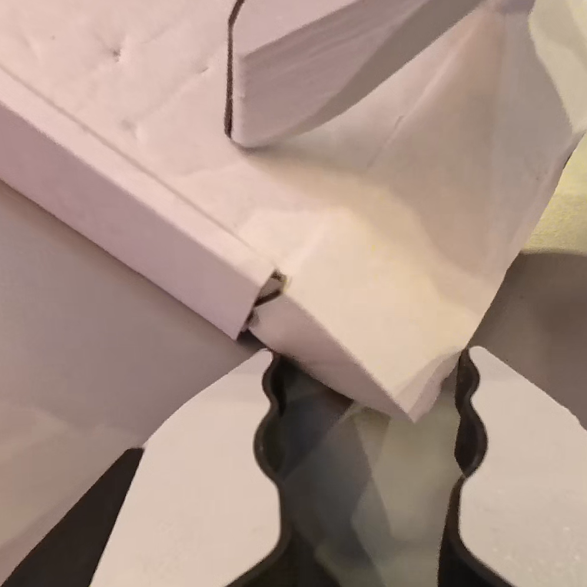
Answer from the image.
Estimate the camera's range to the point at column 504, row 5. (in cm) Reply in plain English.
The estimated depth of the point at column 504, row 5 from the camera is 14.0 centimeters.
What's the z-distance of the point at column 231, row 215 from the camera, in cm? Reply in plain English.
The point at column 231, row 215 lies at roughly 10.3 centimeters from the camera.
I'm wondering how far the point at column 231, row 215 is from the point at column 475, row 169. (in cm) Reply in plain English.
The Euclidean distance from the point at column 475, row 169 to the point at column 231, row 215 measures 6.6 centimeters.
How far apart, point to point, are the point at column 504, row 5 and the point at column 342, row 425, in cm? Reply in plain English.
The distance from the point at column 504, row 5 to the point at column 342, row 425 is 12.6 centimeters.
Tell me which of the point at column 467, row 225 and the point at column 342, row 425 sits nearer to the lens. Reply in plain English.
Depth-wise, of the point at column 467, row 225 and the point at column 342, row 425, the nearer is the point at column 467, row 225.
Where along the depth axis is the point at column 475, row 169, counting from the camera, in cm? Reply in plain English.
The camera is separated from the point at column 475, row 169 by 12.7 centimeters.
Now determine: the point at column 572, row 351 or the point at column 536, row 546, which is farther from the camera? Reply in plain English.
Of the point at column 572, row 351 and the point at column 536, row 546, the one farther from the camera is the point at column 572, row 351.
